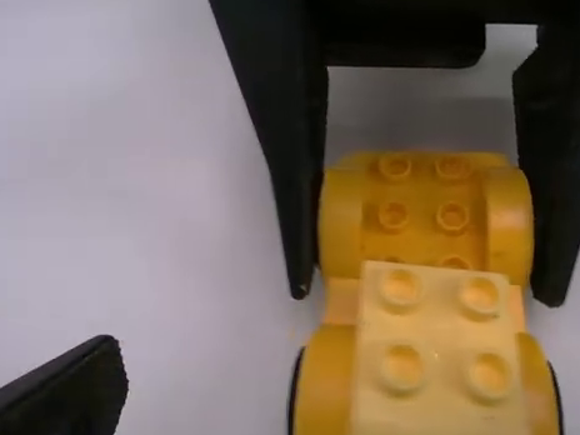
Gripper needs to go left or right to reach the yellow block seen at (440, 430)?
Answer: Right
